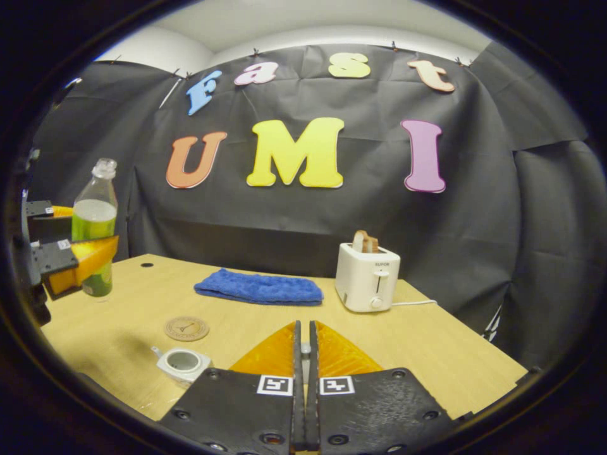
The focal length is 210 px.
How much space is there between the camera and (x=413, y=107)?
0.580 m

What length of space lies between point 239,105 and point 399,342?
110.3cm

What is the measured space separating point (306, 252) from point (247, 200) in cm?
29.8

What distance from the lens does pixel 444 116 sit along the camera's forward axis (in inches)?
20.86

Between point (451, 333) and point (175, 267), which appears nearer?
point (451, 333)

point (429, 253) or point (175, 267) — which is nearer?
point (429, 253)

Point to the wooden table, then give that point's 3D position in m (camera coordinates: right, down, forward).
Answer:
(420, 341), at (0.224, 0.249, 0.286)

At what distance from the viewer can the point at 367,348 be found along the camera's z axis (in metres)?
0.291

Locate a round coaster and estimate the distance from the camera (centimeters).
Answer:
(186, 328), 30.2 centimeters

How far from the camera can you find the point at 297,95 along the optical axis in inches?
27.68

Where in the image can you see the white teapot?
(183, 363)

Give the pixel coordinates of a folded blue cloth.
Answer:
(258, 287)

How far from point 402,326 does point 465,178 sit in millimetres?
589

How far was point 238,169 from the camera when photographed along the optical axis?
2.371 feet

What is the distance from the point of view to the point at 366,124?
63.6 centimetres

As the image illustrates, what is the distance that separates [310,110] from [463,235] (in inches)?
30.56

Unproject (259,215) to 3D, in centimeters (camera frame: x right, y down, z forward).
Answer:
(-15.4, -4.9, 70.4)

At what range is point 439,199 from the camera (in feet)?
1.859

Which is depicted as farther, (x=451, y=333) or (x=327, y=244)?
(x=327, y=244)

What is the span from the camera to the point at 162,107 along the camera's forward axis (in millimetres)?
778

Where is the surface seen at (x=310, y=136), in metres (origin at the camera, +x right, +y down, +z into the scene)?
(0.025, -0.381, 0.680)

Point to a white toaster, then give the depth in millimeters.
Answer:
(367, 278), 424 millimeters
